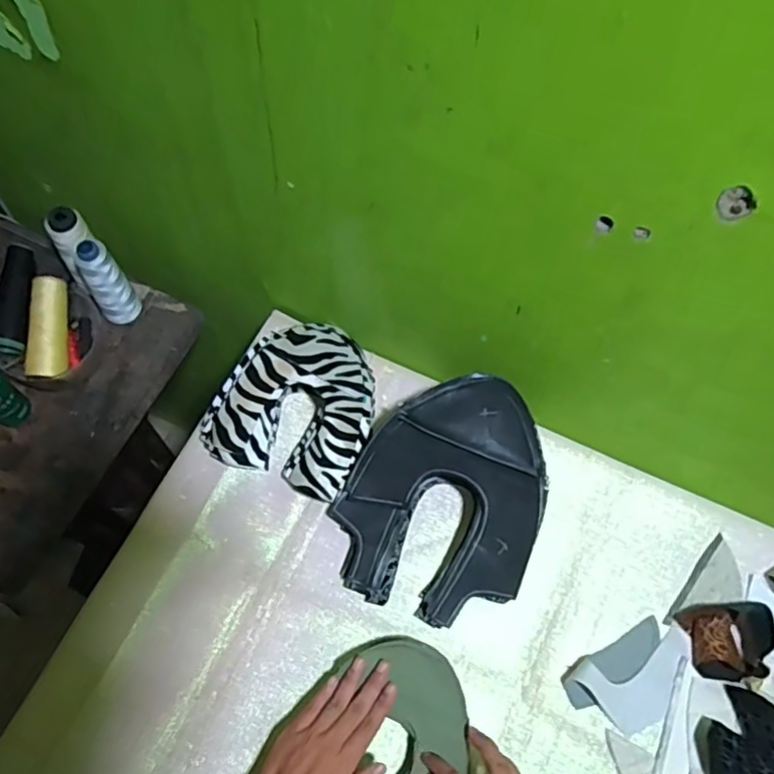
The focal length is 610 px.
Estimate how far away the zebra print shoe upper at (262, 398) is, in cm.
64.7
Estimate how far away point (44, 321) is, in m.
0.648
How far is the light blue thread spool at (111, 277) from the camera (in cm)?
68.5
